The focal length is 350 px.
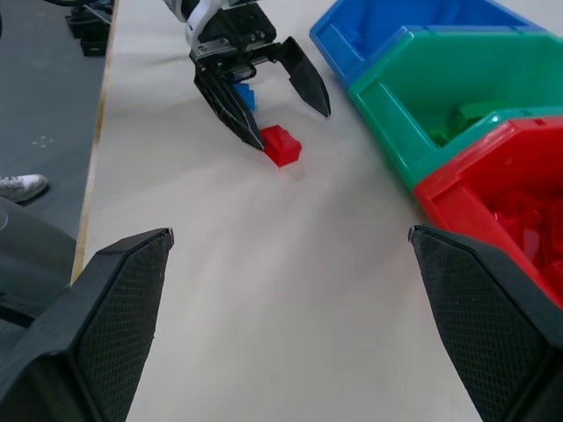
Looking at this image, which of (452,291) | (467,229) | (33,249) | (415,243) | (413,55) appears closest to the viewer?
(452,291)

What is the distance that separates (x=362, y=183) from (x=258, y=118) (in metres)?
0.11

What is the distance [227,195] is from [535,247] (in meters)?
0.19

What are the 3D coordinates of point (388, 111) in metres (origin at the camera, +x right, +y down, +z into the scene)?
(0.084, -0.074, 0.259)

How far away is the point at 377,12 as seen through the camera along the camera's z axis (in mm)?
356

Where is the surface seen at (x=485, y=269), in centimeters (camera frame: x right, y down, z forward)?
(4.2, 1.2, 6.9)

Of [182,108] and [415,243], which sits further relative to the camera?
[182,108]

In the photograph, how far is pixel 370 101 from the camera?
27.5cm

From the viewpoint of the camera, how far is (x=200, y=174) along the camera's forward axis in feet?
0.86

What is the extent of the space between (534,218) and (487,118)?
67 millimetres

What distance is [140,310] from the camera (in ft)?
0.25

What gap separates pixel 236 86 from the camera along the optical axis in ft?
0.97

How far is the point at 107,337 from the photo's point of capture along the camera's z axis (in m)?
0.06

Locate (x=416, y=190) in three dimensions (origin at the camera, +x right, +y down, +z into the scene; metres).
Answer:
(0.089, -0.013, 0.220)

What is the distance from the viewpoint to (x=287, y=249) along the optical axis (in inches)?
8.74

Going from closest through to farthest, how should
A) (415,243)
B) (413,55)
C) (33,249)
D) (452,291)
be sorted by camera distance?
1. (452,291)
2. (415,243)
3. (413,55)
4. (33,249)

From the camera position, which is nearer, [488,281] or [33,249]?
[488,281]

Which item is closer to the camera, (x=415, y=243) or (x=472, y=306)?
(x=472, y=306)

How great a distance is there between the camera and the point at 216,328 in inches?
7.25

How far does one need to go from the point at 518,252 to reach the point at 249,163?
0.604 feet

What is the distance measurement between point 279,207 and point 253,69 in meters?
0.13

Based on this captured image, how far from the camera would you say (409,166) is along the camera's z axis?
23.1cm
